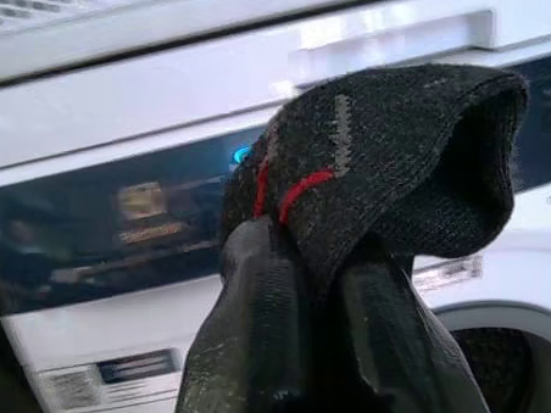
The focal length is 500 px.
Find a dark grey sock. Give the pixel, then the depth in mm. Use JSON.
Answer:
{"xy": [402, 151], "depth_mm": 73}

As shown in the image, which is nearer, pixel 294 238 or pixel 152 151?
pixel 294 238

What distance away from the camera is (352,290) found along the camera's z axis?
65 mm

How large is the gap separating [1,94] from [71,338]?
0.535 ft

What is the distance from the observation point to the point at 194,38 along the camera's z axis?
29.6 centimetres

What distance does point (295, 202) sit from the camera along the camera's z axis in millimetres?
84

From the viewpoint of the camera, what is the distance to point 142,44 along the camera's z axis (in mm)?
289

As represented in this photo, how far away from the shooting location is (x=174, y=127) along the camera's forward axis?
30.7cm

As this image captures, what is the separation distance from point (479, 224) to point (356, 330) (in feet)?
0.143

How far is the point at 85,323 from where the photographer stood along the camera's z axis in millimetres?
331

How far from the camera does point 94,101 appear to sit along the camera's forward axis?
0.969 feet

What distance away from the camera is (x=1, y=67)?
28.1 centimetres

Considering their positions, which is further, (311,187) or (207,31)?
(207,31)

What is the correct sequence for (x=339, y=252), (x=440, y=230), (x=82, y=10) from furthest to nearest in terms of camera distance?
(x=82, y=10) → (x=440, y=230) → (x=339, y=252)

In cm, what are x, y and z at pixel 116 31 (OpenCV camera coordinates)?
(-9.1, -10.1, 28.2)

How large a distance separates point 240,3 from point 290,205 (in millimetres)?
235

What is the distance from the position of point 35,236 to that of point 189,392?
0.945 ft

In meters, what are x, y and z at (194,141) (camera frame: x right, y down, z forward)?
(-0.050, -0.041, 0.309)
